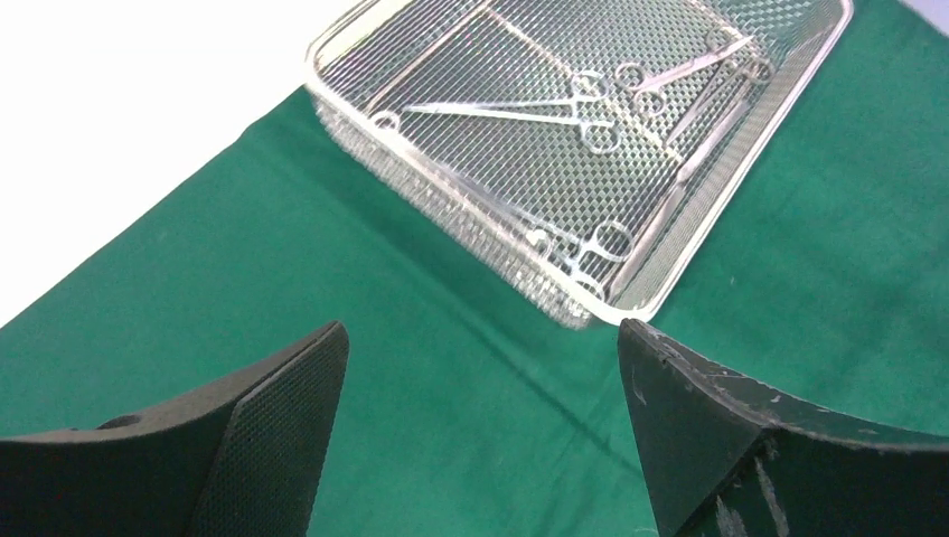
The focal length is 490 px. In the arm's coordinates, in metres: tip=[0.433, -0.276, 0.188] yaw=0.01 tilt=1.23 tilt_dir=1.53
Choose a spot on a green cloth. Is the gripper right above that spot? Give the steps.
Green cloth: at (482, 448)
Where the gripper would land: (449, 390)
Offset right in the image ≈ 0.022 m
Offset up in the image ≈ -0.033 m
Image right, in the arm's axes = (cos(yaw), sin(yaw)) = (cos(0.01), sin(0.01)) = (1.000, 0.010)
Image up, in the arm's axes = (-sin(yaw), cos(yaw)) = (-0.010, 1.000)
Move = offset right × image right + offset up × image up = 0.022 × (1.000, 0.010) + (-0.033) × (-0.010, 1.000) = (0.022, -0.033) m
New position = tip + move = (0.433, -0.276) + (0.022, -0.033) = (0.455, -0.309) m
Length of the move = √(0.022² + (-0.033)²) = 0.040 m
Lined up (within 0.02 m)? 0.040 ≥ 0.02, so no
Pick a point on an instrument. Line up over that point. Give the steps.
Instrument: at (588, 83)
Where the gripper would land: (449, 390)
Offset right in the image ≈ 0.104 m
Offset up in the image ≈ 0.240 m
Image right, in the arm's axes = (cos(yaw), sin(yaw)) = (cos(0.01), sin(0.01)) = (1.000, 0.010)
Image up, in the arm's axes = (-sin(yaw), cos(yaw)) = (-0.010, 1.000)
Move = offset right × image right + offset up × image up = 0.104 × (1.000, 0.010) + 0.240 × (-0.010, 1.000) = (0.102, 0.241) m
New position = tip + move = (0.433, -0.276) + (0.102, 0.241) = (0.535, -0.035) m
Length of the move = √(0.102² + 0.241²) = 0.262 m
Lined up before moving (within 0.02 m)? 0.262 ≥ 0.02, so no
